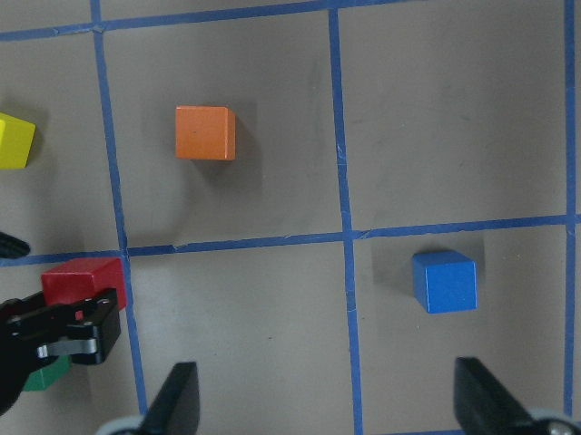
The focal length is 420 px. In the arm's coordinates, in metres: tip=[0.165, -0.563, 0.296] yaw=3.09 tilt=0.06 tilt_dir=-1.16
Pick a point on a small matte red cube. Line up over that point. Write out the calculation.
Small matte red cube: at (82, 278)
Spot straight below the gripper: (311, 253)
Error right in the picture ≈ -0.192 m
Error up in the picture ≈ -0.001 m
Picture right, in the arm's axes = (cos(yaw), sin(yaw)) = (cos(3.09), sin(3.09)) = (-0.999, 0.052)
Picture up, in the arm's axes = (-sin(yaw), cos(yaw)) = (-0.052, -0.999)
Move = error right · picture right + error up · picture up = -0.192 · (-0.999, 0.052) + (-0.001) · (-0.052, -0.999) = (0.192, -0.009) m
Goal = tip + move = (0.165, -0.563) + (0.192, -0.009) = (0.357, -0.572) m
Distance to move = √(0.192² + (-0.009)²) = 0.192 m
Already lined up (within 0.02 m)? 0.192 ≥ 0.02, so no
